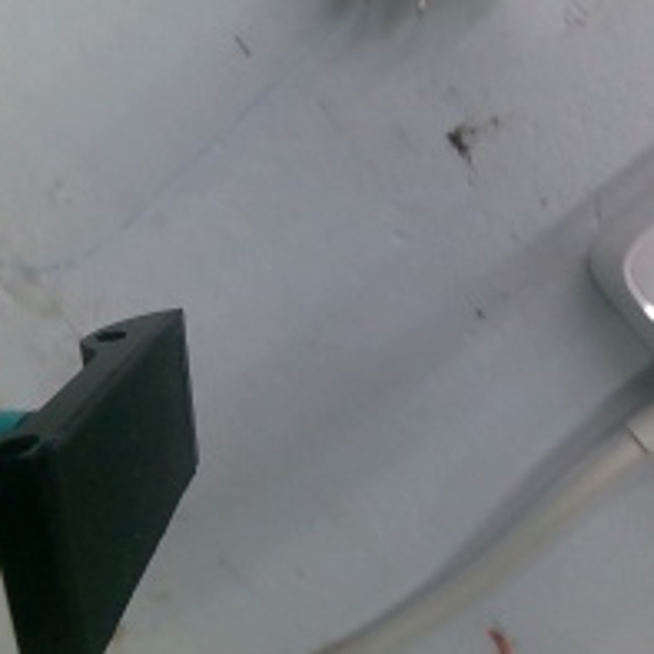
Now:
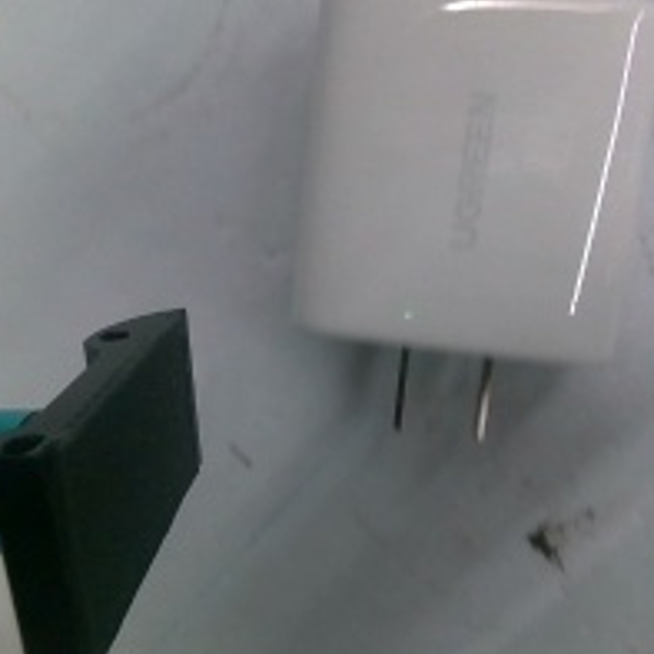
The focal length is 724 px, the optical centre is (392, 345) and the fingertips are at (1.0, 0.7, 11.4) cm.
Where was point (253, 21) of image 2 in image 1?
out of view
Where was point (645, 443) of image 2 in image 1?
[544, 69]
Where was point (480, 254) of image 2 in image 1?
out of view
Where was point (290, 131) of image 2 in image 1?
out of view
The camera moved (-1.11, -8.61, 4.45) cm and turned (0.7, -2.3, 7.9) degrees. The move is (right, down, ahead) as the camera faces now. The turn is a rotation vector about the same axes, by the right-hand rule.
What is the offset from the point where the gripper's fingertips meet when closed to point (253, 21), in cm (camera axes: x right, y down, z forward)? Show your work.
In image 1: out of view, so can't triangulate
Estimated depth ≈ 12.0 cm
Right of the camera = (x − centre x) × depth / focal length = (253 − 392) × 12.0 / 724 = -2.3 cm
Down from the camera = (y − centre y) × depth / focal length = (21 − 345) × 12.0 / 724 = -5.4 cm
From the fingertips = (right, down, depth) − fingertips = (-2.3, -5.4, 12.0) − (1.0, 0.7, 11.4) = (-3.3, -6.1, 0.6) cm
If I closed now, would that point be between the fingertips? no
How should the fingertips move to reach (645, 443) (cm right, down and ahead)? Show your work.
In image 1: (544, 69)
Lens distortion: small
With the camera's turn undone = (544, 69) rotated by (-0.7, 2.3, -7.9) degrees = (535, 57)
Disparity in y = 57 − 443 = -386 px
Pixels from centre = 57 − 345 = -288 px
Depth = (focal length × move down − pixels from centre × move ahead) / disparity = (724 × (-8.61) − (-288) × 4.45) / (-386) = (-6233.64 − (-1281.6)) / (-386) = -4952.04 / (-386) = 12.8 cm
Right of the camera = (x − centre x) × depth / focal length = (645 − 392) × 12.8 / 724 = 4.5 cm
Down from the camera = (y − centre y) × depth / focal length = (443 − 345) × 12.8 / 724 = 1.7 cm
From the fingertips = (right, down, depth) − fingertips = (4.5, 1.7, 12.8) − (1.0, 0.7, 11.4) = (3.5, 1.0, 1.4) cm
If I closed now, would that point be between the fingertips? maybe
